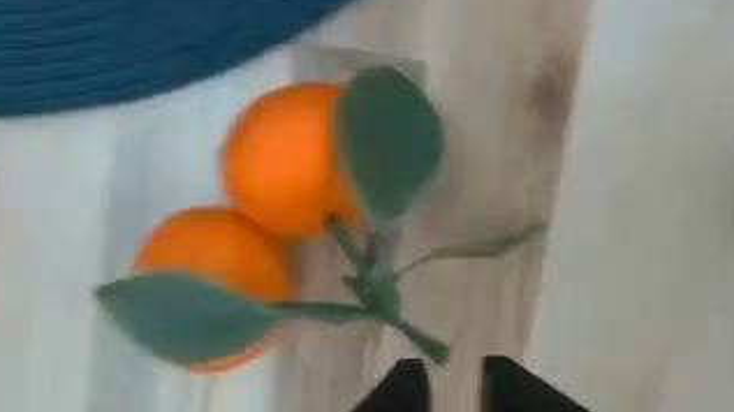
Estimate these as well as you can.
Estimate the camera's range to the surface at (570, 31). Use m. 0.219
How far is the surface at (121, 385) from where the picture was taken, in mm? 230
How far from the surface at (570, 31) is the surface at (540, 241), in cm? 6.1
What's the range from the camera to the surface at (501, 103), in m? 0.220
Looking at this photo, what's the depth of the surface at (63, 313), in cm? 23.0
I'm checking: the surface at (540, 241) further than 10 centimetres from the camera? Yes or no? yes
